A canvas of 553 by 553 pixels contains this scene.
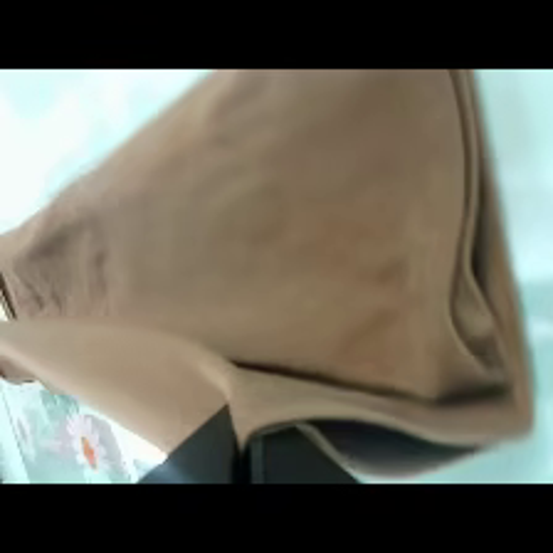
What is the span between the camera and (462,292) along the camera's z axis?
0.739ft

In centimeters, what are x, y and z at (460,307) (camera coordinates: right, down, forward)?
(8.9, 0.0, 22.8)

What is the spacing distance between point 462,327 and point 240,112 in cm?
15.3

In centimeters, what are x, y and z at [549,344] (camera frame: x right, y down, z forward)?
(11.0, 1.3, 20.3)

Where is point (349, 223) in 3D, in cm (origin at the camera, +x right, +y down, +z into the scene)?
(5.0, -3.9, 26.1)

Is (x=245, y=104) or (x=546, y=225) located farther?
(x=245, y=104)

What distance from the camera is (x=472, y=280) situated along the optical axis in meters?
0.220

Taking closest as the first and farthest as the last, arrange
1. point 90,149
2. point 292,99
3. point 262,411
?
point 262,411
point 292,99
point 90,149

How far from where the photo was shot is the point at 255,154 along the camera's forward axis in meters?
0.289

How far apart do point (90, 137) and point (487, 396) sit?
13.54 inches

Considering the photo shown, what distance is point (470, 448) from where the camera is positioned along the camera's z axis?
24.1cm

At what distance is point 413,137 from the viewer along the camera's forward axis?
0.740 ft

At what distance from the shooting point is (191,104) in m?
0.321

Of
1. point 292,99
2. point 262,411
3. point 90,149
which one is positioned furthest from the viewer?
point 90,149

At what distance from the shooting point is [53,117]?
482 millimetres

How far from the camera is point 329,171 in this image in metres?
0.260

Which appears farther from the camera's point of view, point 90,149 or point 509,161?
point 90,149

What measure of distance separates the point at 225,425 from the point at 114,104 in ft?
0.976

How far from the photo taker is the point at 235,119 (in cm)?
29.4

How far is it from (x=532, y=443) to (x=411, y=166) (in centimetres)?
11.8

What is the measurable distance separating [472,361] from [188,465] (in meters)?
0.139

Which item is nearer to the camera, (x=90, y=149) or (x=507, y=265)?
(x=507, y=265)
